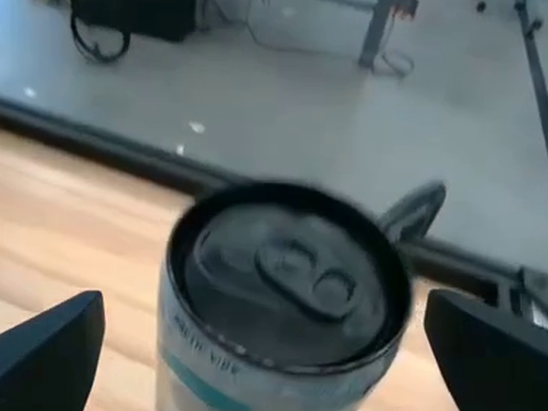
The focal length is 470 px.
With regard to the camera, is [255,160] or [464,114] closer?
[255,160]

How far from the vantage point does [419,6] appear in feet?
11.304

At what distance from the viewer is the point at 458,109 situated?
2.428 metres

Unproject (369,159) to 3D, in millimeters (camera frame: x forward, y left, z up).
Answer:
(1959, -380, 186)

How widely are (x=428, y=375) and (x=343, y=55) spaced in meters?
2.562

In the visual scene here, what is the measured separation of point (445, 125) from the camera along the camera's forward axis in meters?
2.281

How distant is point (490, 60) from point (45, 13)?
2556 millimetres

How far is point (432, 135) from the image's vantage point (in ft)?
7.189

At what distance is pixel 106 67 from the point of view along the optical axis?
83.53 inches

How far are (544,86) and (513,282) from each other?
2.925 meters

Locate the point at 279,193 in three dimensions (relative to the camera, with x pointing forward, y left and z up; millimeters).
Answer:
(116, -1, 3)

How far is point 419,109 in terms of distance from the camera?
2354 millimetres

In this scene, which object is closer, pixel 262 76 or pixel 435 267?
pixel 435 267

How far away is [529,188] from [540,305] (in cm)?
193.6

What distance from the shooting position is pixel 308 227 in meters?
0.112

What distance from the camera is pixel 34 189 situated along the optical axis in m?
0.318

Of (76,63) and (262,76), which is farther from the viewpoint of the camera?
(262,76)

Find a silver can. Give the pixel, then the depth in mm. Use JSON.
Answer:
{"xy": [284, 318], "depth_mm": 92}
